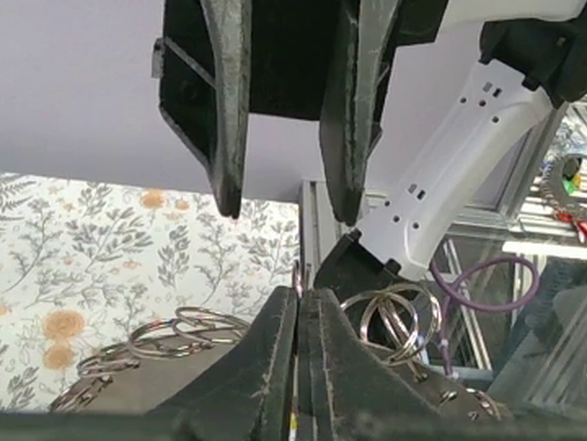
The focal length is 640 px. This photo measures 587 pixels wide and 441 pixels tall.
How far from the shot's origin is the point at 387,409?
0.256ft

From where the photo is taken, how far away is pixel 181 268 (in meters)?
0.725

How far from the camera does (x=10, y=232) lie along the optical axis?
731 millimetres

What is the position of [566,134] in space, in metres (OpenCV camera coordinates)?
(0.497, -0.156, 1.137)

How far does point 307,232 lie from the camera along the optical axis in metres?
0.809

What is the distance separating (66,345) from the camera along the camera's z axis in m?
0.619

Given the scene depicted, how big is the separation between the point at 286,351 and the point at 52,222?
2.334ft

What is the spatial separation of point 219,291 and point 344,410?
637 millimetres

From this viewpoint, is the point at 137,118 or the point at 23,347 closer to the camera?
the point at 23,347

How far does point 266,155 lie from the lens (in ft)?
2.872

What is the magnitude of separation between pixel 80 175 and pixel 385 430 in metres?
0.898

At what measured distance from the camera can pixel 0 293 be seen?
658 mm

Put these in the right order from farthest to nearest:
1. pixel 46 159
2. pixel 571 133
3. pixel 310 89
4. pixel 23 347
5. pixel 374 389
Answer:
pixel 571 133
pixel 46 159
pixel 23 347
pixel 310 89
pixel 374 389

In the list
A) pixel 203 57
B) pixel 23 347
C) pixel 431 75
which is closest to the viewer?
pixel 203 57

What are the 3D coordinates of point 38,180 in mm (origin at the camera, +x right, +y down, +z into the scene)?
(-325, -51, 816)

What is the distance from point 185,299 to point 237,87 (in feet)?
1.800

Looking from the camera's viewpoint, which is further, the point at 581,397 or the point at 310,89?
the point at 581,397

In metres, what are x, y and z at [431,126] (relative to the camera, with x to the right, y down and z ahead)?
(0.186, -0.126, 0.852)

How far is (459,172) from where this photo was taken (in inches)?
20.61

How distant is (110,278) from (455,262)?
1.387 ft

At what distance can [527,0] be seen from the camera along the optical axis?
16.46 inches

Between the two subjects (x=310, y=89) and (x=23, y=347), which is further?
(x=23, y=347)

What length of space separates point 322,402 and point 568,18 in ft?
1.532
